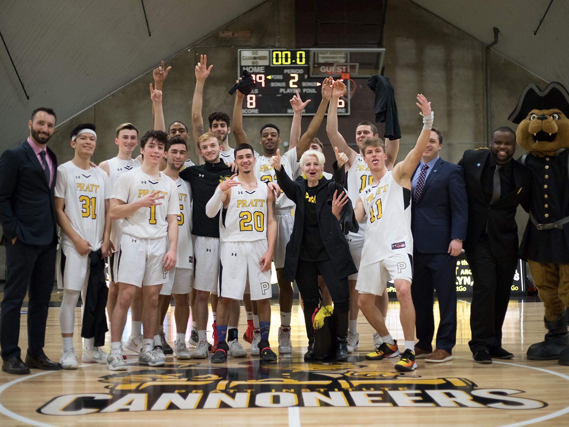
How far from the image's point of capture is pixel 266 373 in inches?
158

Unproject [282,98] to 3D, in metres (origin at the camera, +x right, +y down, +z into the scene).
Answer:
(-0.05, -2.47, 11.72)

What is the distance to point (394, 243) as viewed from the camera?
430cm

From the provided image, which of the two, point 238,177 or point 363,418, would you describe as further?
point 238,177

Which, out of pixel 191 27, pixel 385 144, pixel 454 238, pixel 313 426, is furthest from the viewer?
pixel 191 27

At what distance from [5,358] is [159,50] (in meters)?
10.7

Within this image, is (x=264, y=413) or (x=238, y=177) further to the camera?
(x=238, y=177)

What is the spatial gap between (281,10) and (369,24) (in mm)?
2802

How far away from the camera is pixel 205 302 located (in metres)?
4.88

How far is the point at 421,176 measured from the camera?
4728 millimetres

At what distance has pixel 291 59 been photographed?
11679 mm

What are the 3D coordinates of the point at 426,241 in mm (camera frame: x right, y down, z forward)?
(1179, 228, 4506)

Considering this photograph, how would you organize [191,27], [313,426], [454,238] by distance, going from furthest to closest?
[191,27] > [454,238] > [313,426]

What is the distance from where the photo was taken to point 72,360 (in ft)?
14.3

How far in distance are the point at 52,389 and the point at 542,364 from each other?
3.70m

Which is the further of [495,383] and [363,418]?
[495,383]

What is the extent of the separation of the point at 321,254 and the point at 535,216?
1.87 metres

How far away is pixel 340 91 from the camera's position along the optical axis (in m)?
5.14

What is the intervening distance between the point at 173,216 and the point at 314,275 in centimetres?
130

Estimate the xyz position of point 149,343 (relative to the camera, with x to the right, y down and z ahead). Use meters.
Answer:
(-1.09, 1.05, 4.44)

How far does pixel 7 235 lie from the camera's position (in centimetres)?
421

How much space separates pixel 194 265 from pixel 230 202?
0.70m

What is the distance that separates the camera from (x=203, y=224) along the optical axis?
16.1 feet
